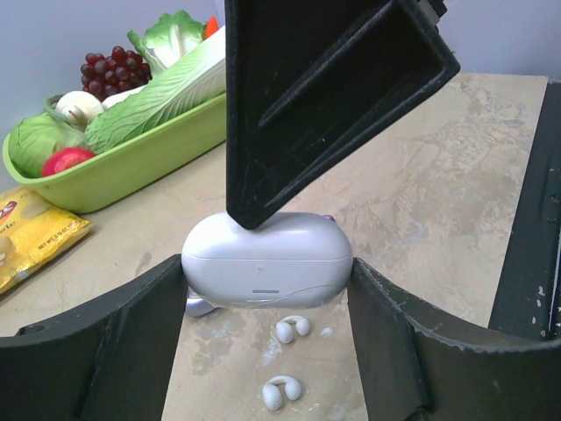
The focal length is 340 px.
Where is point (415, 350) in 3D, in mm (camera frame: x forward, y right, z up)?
(77, 29, -31)

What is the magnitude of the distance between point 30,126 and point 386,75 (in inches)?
21.20

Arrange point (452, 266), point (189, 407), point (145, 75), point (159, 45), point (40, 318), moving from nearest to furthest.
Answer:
point (189, 407) → point (452, 266) → point (40, 318) → point (159, 45) → point (145, 75)

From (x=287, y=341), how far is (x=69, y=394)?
22.2 centimetres

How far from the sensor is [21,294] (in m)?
0.379

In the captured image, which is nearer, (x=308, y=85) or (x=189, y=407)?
(x=308, y=85)

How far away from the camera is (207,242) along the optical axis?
0.126 metres

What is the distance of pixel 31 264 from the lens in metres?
0.387

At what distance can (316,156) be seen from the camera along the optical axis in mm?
107

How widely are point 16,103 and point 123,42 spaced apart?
0.223 metres

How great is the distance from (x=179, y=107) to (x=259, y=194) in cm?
40.0

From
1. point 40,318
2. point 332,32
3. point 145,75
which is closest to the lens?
point 332,32

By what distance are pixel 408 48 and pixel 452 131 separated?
16.47 inches

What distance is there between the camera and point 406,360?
0.078 m

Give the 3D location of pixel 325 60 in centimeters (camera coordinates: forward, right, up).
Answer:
(9.2, 1.1, 4.1)

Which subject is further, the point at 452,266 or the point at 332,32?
the point at 452,266

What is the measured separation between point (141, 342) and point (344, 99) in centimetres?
9.0

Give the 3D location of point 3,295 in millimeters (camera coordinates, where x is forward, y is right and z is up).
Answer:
(383, -320, -93)

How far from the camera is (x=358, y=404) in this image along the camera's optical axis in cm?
23.5

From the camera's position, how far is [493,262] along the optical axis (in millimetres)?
298

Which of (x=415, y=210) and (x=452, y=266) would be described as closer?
(x=452, y=266)

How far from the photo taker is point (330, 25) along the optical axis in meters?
0.089

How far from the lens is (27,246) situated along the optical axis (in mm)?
404
